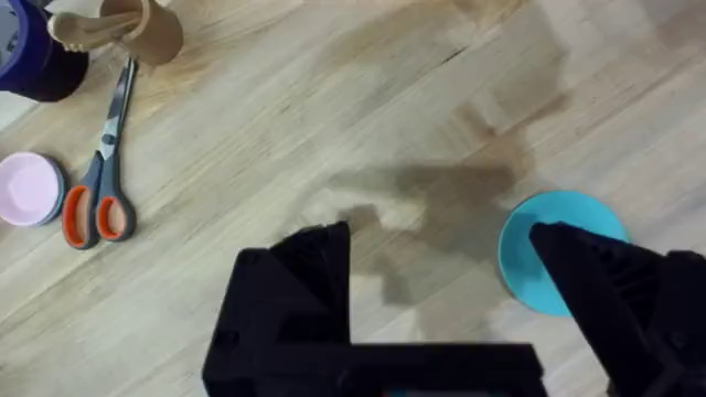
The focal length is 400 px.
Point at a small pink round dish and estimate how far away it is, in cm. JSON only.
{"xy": [30, 176], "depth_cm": 43.6}
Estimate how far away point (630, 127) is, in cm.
37.5
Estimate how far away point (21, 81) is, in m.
0.393
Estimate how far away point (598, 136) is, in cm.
37.8
